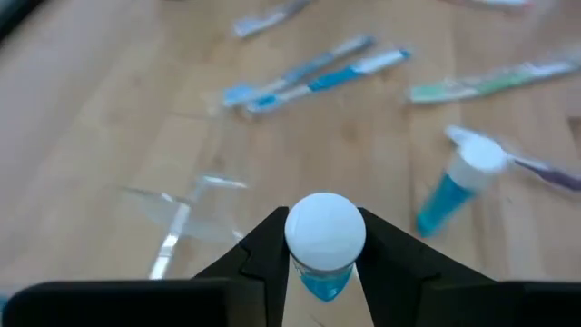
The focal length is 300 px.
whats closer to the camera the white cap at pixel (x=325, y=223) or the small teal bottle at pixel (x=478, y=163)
white cap
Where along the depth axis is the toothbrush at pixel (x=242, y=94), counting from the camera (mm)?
291
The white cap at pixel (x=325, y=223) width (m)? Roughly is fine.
0.02
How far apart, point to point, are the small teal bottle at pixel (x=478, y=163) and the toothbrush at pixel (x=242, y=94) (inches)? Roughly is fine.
8
